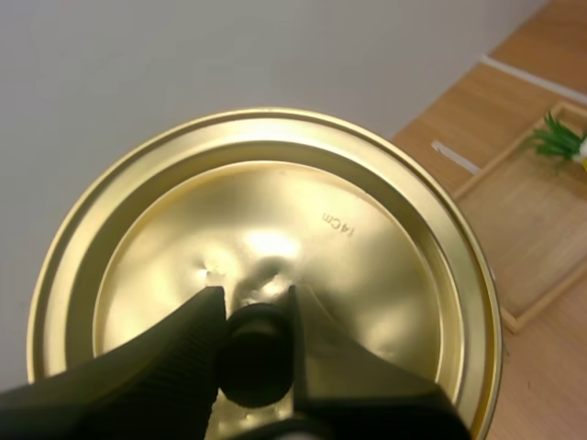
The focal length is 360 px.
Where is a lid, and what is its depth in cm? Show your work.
Position in the image: (255, 202)
Edges: (58, 231), (492, 287)
Size in the image = sqrt((492 - 58)**2 + (287 - 231)**2) = 438 px
Real size ~ 15.7 cm
Depth = focal length * real size / size in the image = 360 * 15.7 / 438 = 12.9 cm
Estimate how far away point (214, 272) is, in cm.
13.7
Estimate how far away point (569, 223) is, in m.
0.401
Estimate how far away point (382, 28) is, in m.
0.421
